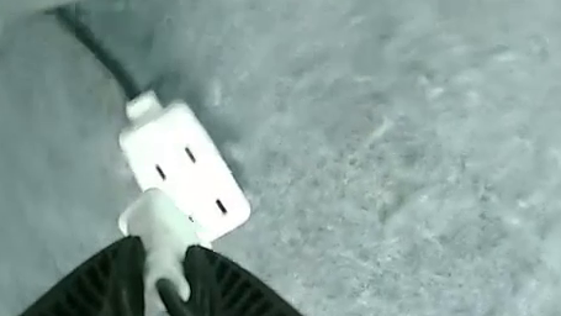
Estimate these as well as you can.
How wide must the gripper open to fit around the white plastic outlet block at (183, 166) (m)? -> 0.031 meters
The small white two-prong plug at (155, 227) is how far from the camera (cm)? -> 13.5 centimeters
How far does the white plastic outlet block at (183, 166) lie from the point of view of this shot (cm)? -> 20.1 centimeters
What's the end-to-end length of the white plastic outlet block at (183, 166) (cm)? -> 6.0 centimeters
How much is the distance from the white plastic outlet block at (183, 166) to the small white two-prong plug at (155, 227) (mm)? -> 67 millimeters
